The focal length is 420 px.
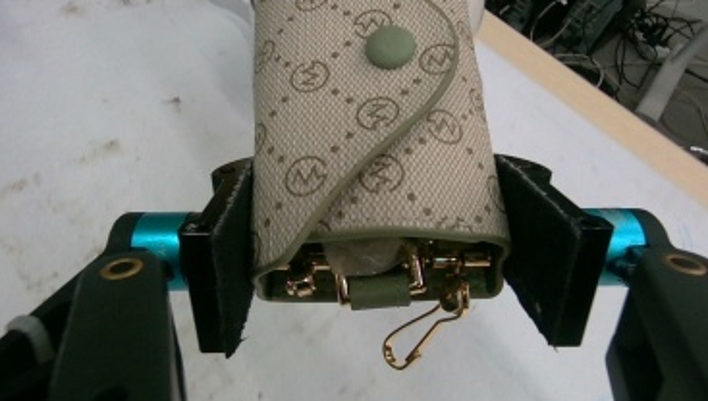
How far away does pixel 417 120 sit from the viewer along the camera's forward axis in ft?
0.31

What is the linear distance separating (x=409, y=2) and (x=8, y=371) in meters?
0.11

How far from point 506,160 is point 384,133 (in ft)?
0.10

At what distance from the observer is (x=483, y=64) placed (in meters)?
0.35

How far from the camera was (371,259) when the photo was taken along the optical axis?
0.10 meters

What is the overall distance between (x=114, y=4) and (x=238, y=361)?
29.3 cm

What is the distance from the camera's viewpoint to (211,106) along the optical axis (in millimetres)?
276

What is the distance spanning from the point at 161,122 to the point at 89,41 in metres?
0.10

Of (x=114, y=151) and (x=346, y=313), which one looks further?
(x=114, y=151)

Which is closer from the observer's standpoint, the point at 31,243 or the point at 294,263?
the point at 294,263

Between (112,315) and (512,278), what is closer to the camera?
(112,315)

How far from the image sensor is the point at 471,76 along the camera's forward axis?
0.10 meters

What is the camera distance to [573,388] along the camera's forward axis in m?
0.21

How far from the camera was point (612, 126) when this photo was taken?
35.4cm

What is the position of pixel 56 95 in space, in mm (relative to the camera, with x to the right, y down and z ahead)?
(-190, -67, 261)

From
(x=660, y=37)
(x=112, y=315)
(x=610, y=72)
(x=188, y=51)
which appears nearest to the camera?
(x=112, y=315)

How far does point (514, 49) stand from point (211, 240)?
387mm

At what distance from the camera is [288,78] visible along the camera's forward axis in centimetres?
10.4

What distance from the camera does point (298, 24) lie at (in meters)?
0.11

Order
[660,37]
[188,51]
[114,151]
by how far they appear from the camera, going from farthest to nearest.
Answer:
[660,37], [188,51], [114,151]

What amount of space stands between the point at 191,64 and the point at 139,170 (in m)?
0.10

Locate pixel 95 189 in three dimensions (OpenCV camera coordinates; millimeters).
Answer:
(-144, -6, 227)

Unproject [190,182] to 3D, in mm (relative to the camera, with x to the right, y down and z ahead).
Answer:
(-95, -11, 239)
